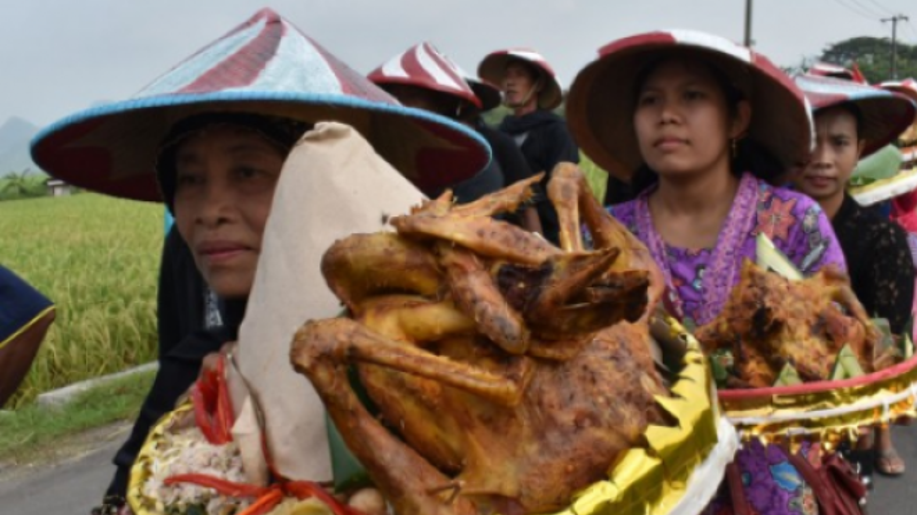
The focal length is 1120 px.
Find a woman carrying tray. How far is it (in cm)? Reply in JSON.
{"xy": [855, 224], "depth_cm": 405.8}
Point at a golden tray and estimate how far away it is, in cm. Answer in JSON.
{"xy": [827, 403], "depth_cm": 205.6}
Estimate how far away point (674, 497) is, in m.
1.73
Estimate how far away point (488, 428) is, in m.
1.77
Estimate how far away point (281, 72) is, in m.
2.05
